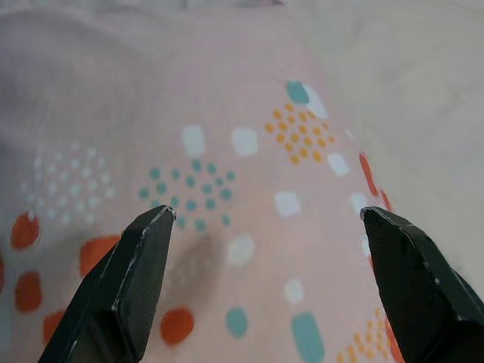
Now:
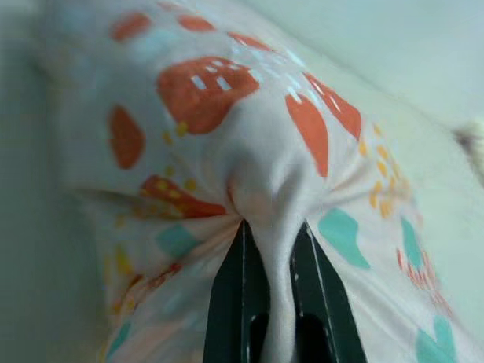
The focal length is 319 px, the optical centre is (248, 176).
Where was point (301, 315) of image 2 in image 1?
on the gripper
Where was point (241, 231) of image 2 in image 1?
on the gripper
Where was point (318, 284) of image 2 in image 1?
on the gripper
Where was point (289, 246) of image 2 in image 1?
moved
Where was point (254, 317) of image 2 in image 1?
on the gripper
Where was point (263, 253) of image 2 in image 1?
moved
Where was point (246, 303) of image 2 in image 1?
on the gripper
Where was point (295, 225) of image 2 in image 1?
moved
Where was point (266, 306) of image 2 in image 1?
on the gripper
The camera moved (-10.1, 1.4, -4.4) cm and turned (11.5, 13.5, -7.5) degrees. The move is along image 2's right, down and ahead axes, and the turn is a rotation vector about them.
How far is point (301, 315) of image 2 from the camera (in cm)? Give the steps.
Match in image 1: it moves with the camera, so can't triangulate
Depth by eye ≈ 6.3 cm
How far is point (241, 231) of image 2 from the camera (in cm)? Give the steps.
Match in image 1: it moves with the camera, so can't triangulate
Depth by eye ≈ 8.2 cm
